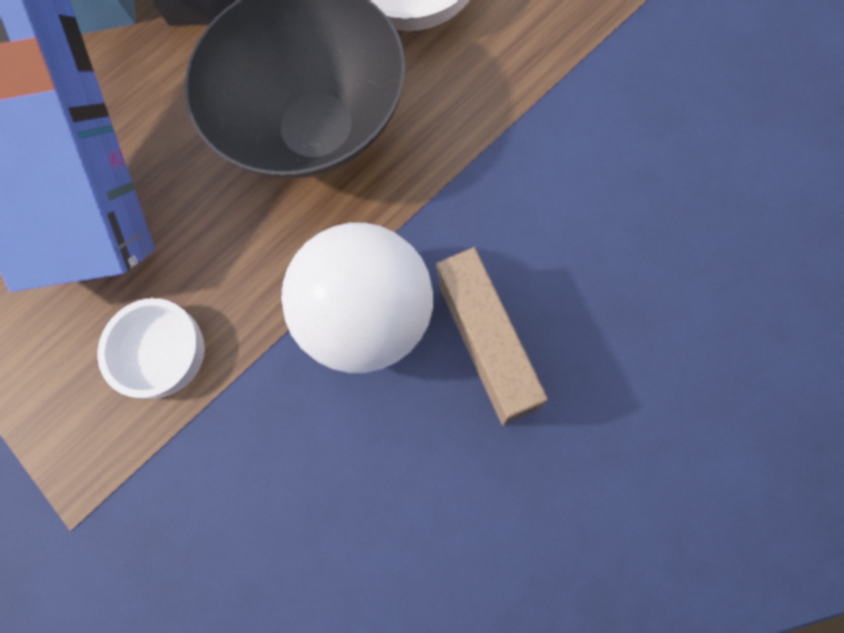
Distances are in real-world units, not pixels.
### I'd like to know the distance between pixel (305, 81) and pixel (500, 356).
21.2cm

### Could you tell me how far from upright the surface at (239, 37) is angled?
29°

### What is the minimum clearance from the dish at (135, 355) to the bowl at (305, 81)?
8.1cm

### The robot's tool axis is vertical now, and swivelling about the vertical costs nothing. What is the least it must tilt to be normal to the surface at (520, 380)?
0°

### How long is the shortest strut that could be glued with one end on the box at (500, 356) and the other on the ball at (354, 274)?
0.5cm

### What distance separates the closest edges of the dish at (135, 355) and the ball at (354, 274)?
5.7cm

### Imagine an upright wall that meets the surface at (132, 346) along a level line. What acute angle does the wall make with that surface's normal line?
0°

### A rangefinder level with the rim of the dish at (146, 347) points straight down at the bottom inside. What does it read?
1.2cm

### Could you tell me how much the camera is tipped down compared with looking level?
75°

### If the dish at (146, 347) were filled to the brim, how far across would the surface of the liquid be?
4.6cm

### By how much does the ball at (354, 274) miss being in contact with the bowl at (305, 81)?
3.1cm

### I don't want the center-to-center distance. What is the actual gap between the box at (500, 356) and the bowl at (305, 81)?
7.0cm

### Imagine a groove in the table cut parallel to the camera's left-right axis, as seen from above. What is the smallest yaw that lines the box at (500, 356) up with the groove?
67°

